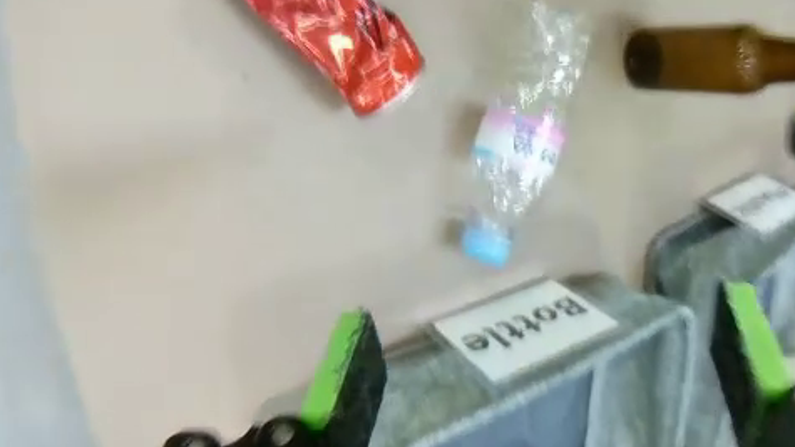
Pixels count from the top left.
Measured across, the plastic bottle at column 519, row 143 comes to 6 cm.
